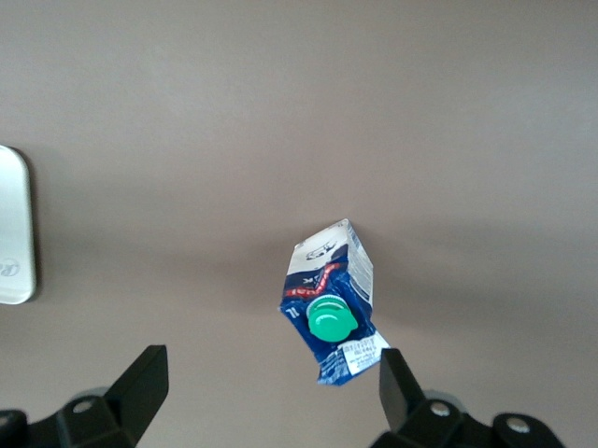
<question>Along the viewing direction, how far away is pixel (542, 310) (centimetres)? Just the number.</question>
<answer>44.2</answer>
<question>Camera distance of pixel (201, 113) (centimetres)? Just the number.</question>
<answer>43.4</answer>
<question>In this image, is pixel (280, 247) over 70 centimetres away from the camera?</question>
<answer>no</answer>
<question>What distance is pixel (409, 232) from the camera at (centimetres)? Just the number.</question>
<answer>43.8</answer>
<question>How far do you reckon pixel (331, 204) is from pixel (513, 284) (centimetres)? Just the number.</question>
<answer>24.3</answer>
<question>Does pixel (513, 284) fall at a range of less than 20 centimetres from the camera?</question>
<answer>no</answer>
